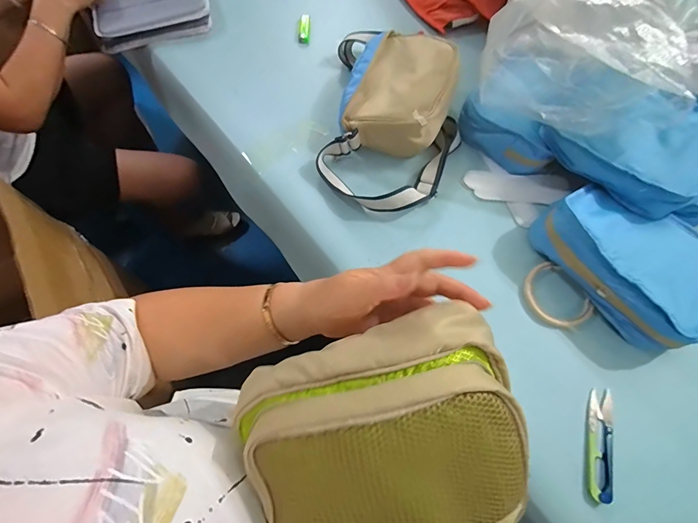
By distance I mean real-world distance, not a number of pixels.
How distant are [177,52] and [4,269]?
58.3 cm

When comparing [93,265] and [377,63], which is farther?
[93,265]

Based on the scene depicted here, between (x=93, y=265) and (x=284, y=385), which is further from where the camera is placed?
(x=93, y=265)

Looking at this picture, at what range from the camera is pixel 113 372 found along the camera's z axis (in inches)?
10.95

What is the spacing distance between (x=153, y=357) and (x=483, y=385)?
306 millimetres

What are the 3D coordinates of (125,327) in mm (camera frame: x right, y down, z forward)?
(-199, 59, 308)

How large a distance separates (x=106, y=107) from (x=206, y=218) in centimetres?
44.1

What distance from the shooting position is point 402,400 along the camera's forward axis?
0.217m

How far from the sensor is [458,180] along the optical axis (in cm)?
54.9

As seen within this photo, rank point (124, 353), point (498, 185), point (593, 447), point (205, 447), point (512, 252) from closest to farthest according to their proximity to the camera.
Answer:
point (205, 447) → point (124, 353) → point (593, 447) → point (512, 252) → point (498, 185)

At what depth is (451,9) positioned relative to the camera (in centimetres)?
71.4

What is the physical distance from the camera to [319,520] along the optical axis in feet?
0.794

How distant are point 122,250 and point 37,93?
59.1 centimetres

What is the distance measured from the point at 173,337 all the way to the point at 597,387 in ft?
1.582

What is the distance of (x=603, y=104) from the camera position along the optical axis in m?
0.472

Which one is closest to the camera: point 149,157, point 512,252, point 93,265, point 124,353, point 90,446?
point 90,446

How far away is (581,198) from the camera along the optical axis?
0.463 m

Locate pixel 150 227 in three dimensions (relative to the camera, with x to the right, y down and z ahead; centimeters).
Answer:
(-65.3, -11.2, 113.2)

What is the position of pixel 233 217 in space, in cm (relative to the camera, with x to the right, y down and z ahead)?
(-44.0, -16.7, 130.9)

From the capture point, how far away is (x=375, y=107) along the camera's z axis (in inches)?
21.15

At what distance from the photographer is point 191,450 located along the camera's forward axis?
0.243m

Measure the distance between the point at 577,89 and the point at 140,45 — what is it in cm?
77.2
